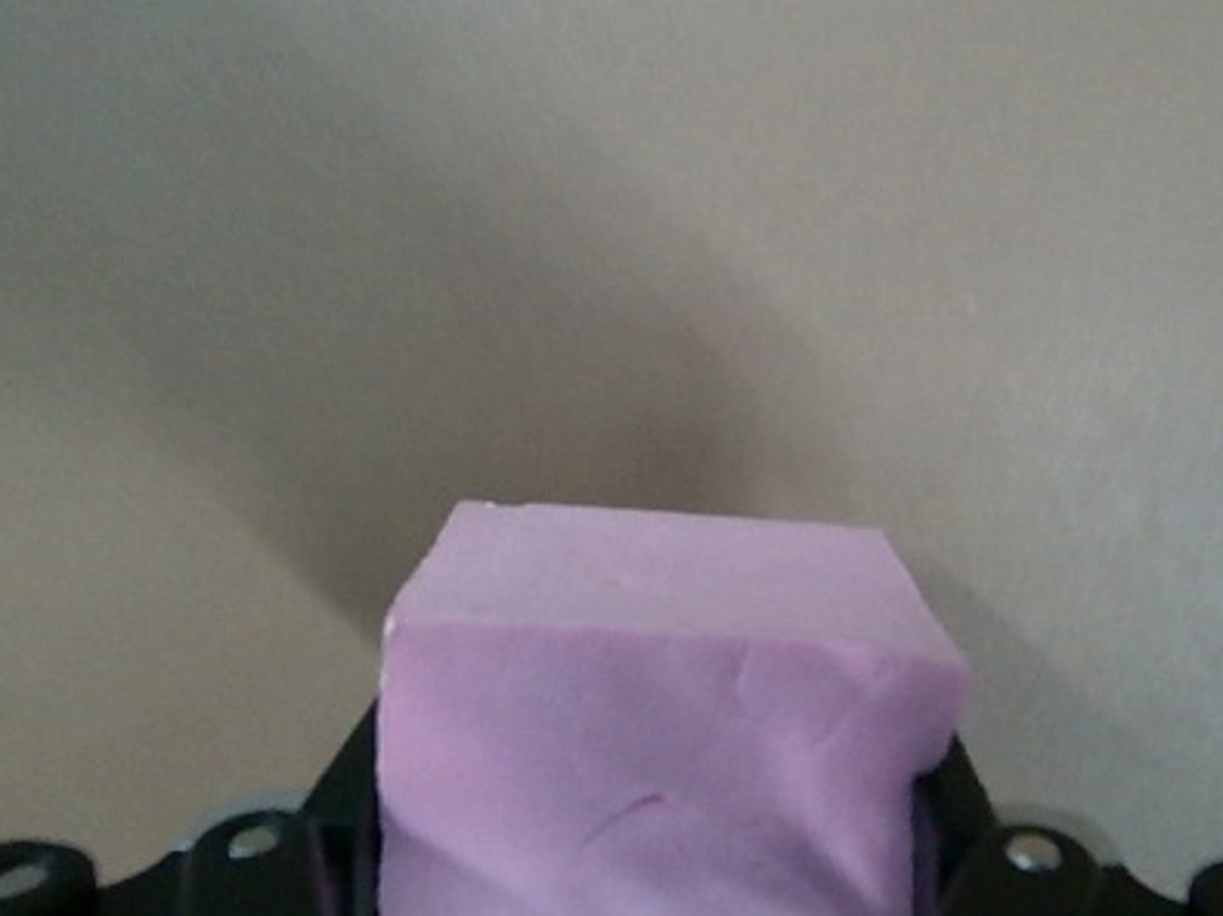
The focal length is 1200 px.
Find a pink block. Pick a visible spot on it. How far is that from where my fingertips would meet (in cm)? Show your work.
Where the fingertips would meet: at (665, 773), depth: about 16.4 cm
Pink block: at (664, 722), depth: about 12.0 cm
Ahead = object depth - fingertip depth = 12.0 - 16.4 = -4.4 cm
Right of the fingertips: about 0.3 cm
Down from the fingertips: about -2.2 cm
Total distance = sqrt(ahead^2 + right^2 + down^2) = sqrt((-4.4)^2 + 0.3^2 + (-2.2)^2) = 4.9 cm
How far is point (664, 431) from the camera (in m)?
0.221
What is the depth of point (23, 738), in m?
0.232
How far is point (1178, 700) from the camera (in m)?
0.223
